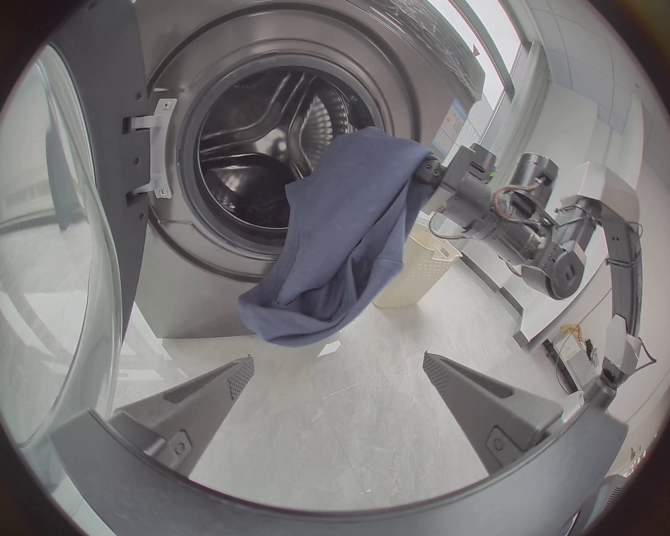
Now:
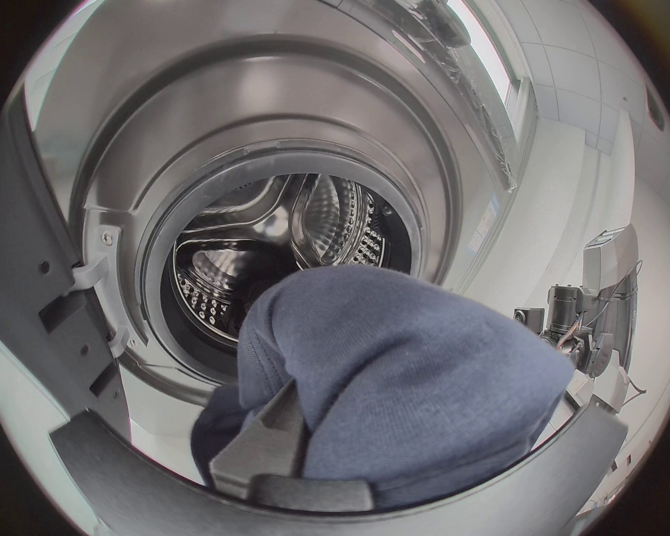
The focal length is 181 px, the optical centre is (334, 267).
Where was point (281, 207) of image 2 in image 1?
[280, 125]
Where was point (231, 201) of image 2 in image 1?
[240, 122]
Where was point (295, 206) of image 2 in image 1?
[293, 124]
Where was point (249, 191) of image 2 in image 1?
[255, 111]
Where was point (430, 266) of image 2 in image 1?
hidden
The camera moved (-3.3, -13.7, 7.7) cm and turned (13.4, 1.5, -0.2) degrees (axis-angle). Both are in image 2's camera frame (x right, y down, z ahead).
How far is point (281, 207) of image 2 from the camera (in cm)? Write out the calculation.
Same point in image 1: (280, 125)
Lens distortion: too large to triangulate
Estimated depth: about 38.1 cm
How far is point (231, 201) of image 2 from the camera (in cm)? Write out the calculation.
Same point in image 1: (240, 122)
Lens distortion: too large to triangulate
Estimated depth: about 33.7 cm
